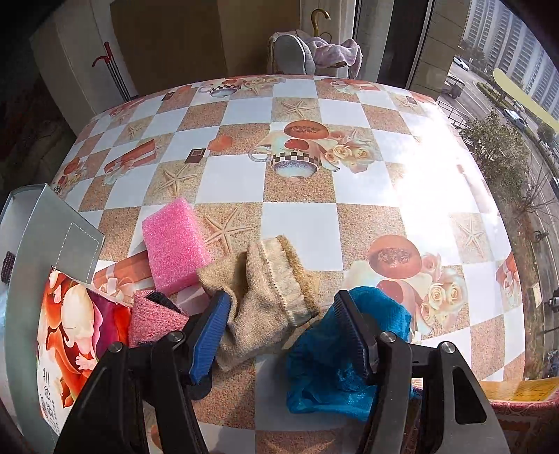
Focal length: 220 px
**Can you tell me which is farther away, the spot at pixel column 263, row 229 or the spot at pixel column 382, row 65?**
The spot at pixel column 382, row 65.

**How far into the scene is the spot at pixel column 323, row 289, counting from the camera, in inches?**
Roughly 6 inches.

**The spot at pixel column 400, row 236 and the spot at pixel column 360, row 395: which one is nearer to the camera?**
The spot at pixel column 360, row 395.

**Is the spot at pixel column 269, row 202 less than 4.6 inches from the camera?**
No.

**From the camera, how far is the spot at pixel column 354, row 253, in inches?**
Roughly 7 inches.

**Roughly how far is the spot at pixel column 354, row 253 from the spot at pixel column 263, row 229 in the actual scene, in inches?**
Roughly 3 inches.

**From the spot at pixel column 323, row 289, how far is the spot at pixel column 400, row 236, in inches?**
Roughly 3 inches.

